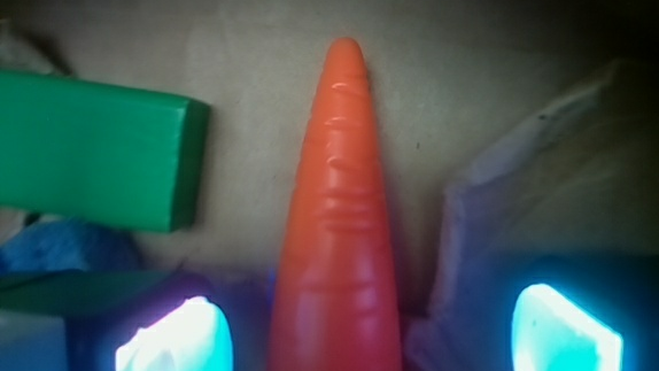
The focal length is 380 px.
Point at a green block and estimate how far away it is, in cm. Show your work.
Pixel: (103, 154)
Edge pixels: (86, 219), (106, 85)
Size in pixels = sqrt((106 - 86)**2 + (219 - 85)**2) = 135 px
Real size ~ 3.1 cm
Depth = focal length * real size / size in pixels = 380 * 3.1 / 135 = 8.7 cm
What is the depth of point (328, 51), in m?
0.088
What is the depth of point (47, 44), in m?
0.094
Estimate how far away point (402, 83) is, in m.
0.090
